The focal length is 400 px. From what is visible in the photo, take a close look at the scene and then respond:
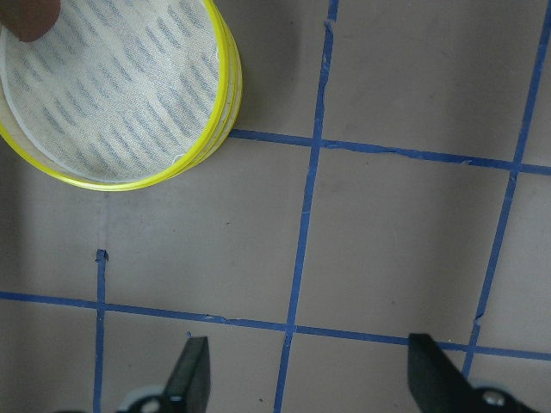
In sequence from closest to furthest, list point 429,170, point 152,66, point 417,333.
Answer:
point 152,66
point 429,170
point 417,333

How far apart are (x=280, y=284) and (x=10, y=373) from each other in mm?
388

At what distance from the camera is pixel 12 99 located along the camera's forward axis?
0.37 metres

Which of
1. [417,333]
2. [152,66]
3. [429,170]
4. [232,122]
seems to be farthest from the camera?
[417,333]

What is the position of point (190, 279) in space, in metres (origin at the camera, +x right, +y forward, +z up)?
(-0.109, 0.505, -0.092)

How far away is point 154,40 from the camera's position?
0.36 m

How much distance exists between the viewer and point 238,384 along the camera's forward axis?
1.750 ft

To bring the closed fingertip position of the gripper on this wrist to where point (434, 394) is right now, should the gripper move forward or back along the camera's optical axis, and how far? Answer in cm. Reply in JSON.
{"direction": "back", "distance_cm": 3.7}

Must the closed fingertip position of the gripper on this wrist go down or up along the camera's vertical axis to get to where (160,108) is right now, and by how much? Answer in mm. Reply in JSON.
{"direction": "up", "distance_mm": 150}

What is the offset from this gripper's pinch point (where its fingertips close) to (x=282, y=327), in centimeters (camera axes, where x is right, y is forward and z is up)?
(-0.5, 35.6, -9.8)

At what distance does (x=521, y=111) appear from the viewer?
45.7 cm

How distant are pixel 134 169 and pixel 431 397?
1.110ft

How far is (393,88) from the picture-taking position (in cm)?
45.4

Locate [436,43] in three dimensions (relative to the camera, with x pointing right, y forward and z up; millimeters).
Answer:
(177, 444, 181)

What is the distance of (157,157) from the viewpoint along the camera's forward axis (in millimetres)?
388

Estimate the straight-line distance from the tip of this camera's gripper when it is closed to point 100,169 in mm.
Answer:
309

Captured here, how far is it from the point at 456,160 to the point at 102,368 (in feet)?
1.72

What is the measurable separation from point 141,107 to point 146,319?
0.28 metres

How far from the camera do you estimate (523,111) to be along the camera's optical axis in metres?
0.46

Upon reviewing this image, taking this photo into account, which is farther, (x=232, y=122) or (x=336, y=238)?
(x=336, y=238)

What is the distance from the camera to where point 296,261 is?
19.60 inches

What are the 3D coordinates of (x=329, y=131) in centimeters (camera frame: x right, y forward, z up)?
(6.0, 46.5, 8.8)

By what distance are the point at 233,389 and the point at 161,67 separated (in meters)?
0.41

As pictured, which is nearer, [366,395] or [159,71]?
[159,71]

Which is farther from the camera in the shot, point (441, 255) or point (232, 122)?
point (441, 255)

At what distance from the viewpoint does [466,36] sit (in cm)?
44.2

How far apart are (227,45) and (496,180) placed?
0.34 m
